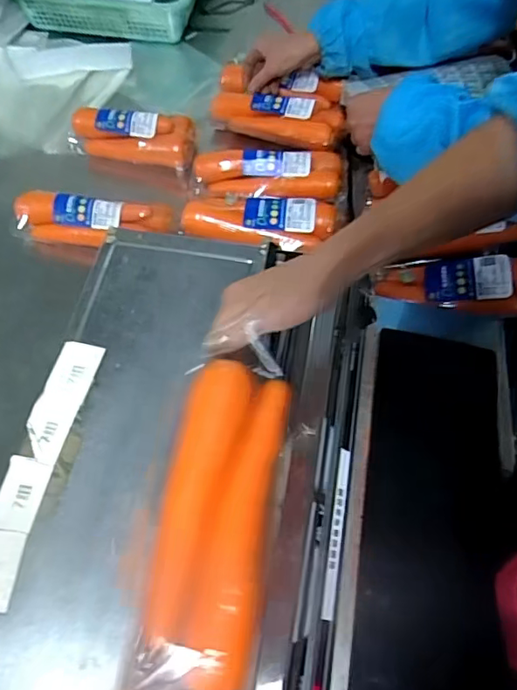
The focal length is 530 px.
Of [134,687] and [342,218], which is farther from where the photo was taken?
[342,218]

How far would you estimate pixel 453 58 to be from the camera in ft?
2.656

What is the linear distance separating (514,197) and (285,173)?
0.447 meters

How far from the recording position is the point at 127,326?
1.664ft

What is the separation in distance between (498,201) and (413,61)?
544 mm

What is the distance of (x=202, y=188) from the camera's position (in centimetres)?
79.7

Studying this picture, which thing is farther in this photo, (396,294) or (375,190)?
(375,190)

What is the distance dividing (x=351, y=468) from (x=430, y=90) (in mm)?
426

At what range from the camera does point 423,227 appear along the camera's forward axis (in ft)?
1.286

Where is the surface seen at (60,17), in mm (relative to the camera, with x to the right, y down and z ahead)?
(-353, -585, 941)

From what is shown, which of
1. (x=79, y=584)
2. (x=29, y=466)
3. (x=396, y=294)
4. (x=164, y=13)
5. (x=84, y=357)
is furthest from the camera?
(x=164, y=13)

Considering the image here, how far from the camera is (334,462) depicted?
49.4 cm

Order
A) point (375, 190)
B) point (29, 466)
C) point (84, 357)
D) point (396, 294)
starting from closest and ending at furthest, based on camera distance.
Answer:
point (29, 466) < point (84, 357) < point (396, 294) < point (375, 190)

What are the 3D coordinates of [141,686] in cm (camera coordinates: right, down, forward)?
(-6.5, 18.8, 29.1)

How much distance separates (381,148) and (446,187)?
0.893ft

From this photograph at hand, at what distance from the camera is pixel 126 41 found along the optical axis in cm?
98.7

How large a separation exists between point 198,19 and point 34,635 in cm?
106.0

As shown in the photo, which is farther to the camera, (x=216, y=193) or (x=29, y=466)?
(x=216, y=193)

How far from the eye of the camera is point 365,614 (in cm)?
43.8

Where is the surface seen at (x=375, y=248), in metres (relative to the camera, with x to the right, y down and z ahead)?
(0.086, -0.071, 0.389)

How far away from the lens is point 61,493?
1.425ft

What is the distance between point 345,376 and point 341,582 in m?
0.190

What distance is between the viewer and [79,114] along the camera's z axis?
808mm
